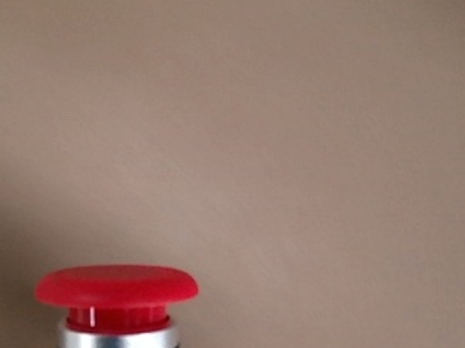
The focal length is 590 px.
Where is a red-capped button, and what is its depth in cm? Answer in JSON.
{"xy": [110, 299], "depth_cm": 13.7}
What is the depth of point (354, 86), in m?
0.329
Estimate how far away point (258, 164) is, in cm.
32.9
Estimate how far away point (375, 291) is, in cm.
33.9
